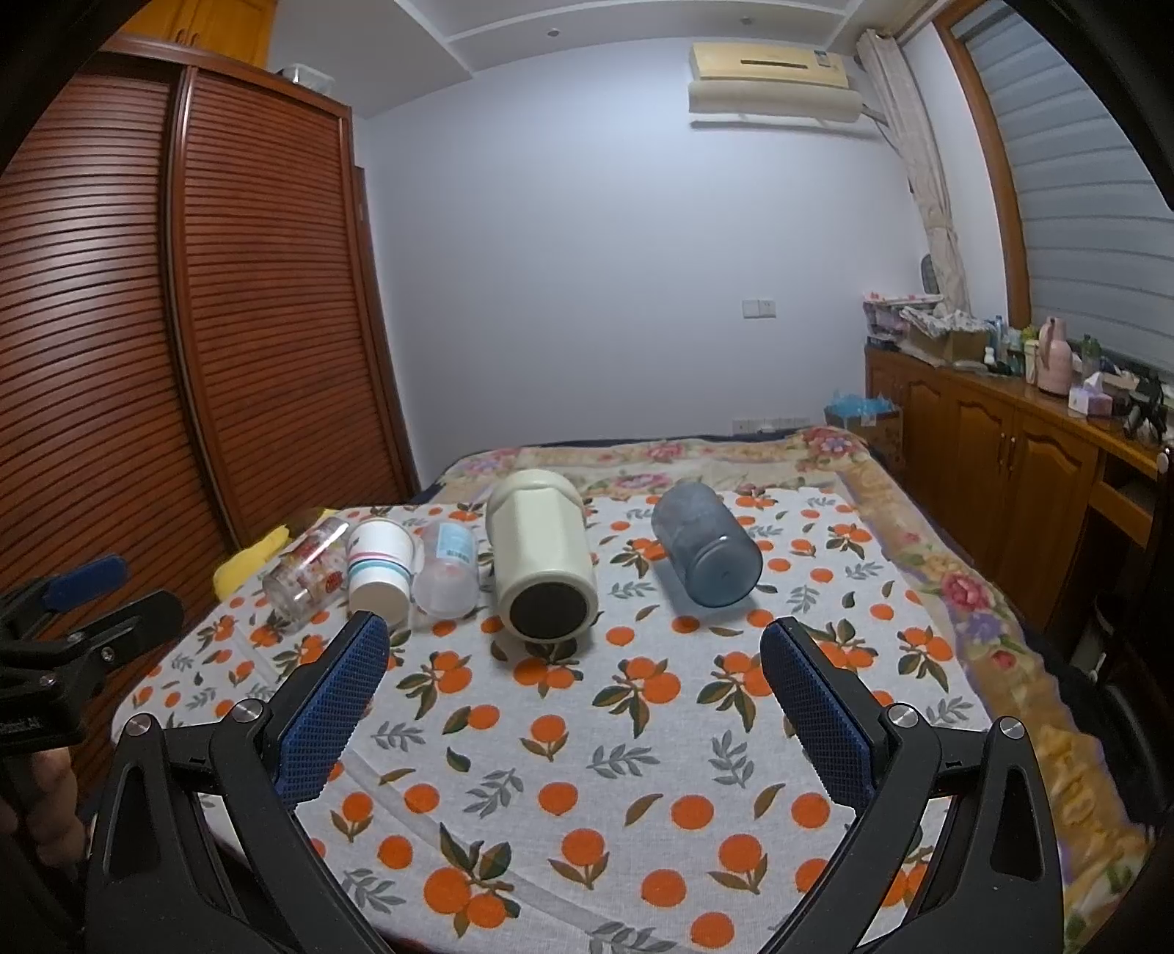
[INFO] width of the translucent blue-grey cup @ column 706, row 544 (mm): 59
